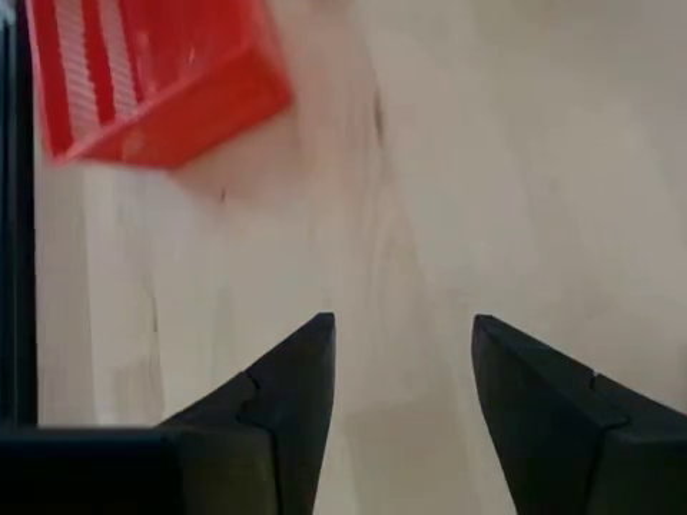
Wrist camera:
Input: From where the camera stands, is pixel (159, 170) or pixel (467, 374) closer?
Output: pixel (467, 374)
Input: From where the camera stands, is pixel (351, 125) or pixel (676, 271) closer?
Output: pixel (676, 271)
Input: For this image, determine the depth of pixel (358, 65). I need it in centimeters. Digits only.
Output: 21.9
